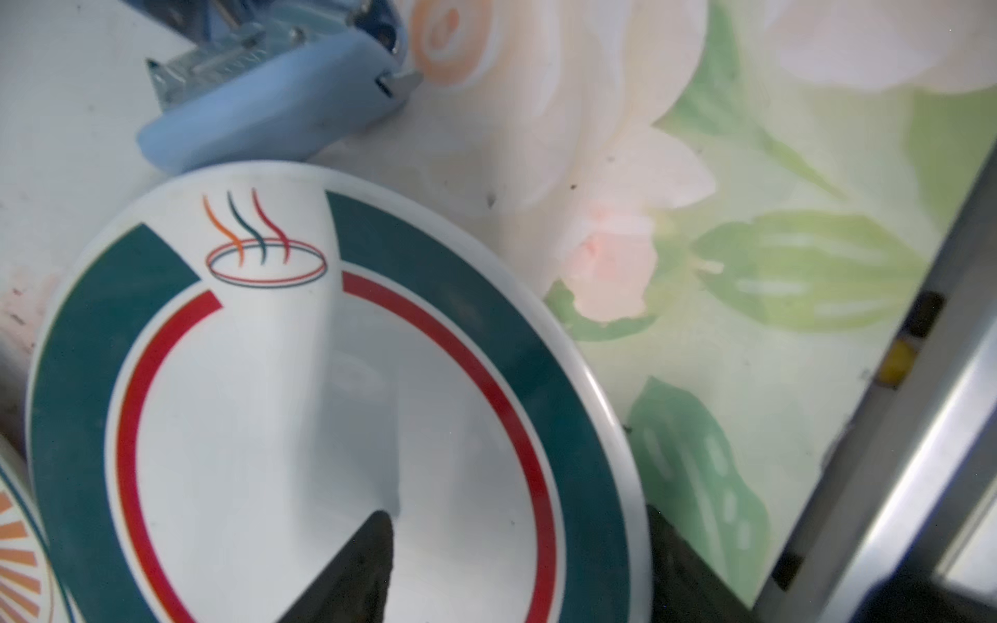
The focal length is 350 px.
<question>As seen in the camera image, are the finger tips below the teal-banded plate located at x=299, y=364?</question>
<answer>Yes.</answer>
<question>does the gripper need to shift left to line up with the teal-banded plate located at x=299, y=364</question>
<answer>yes</answer>
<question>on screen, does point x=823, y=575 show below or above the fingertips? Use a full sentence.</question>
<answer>In the picture, point x=823, y=575 is below the fingertips.</answer>
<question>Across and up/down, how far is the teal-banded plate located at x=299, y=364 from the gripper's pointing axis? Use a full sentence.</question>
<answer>The alignment correction needed for the teal-banded plate located at x=299, y=364 in the gripper's own frame is 54 mm to the left and 37 mm up.</answer>
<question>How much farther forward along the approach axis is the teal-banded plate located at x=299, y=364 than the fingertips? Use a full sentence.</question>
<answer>The along-axis distance from the fingertips to the teal-banded plate located at x=299, y=364 works out to 18 mm.</answer>
